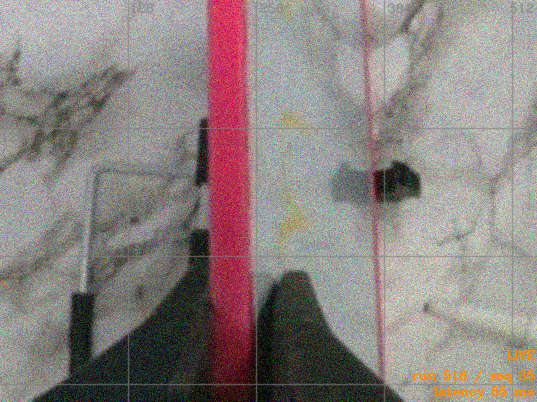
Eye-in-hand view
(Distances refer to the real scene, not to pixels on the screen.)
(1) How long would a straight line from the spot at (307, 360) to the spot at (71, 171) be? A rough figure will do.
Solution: Straight line: 0.29 m.
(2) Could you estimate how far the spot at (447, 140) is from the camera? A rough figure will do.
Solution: Depth: 0.44 m.
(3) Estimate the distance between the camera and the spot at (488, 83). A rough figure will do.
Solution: That's 0.46 m.
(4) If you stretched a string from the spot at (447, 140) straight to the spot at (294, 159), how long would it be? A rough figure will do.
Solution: About 0.29 m.
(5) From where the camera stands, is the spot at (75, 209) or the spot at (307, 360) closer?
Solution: That would be the spot at (307, 360).
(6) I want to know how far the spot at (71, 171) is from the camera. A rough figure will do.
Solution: Estimated at 0.37 m.
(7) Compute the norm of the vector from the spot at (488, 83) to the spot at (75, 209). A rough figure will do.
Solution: It's about 0.26 m.
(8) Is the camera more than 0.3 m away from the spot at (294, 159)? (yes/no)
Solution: No.
